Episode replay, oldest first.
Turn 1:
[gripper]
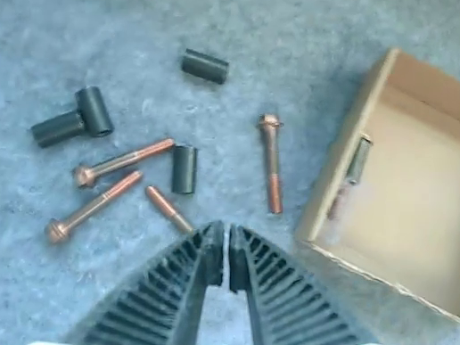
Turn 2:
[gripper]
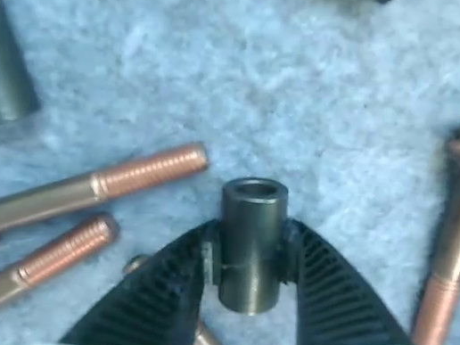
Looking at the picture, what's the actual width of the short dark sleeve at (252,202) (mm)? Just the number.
16
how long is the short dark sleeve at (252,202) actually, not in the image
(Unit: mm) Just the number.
37
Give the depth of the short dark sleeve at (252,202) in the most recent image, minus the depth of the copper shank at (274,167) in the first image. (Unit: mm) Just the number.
-206
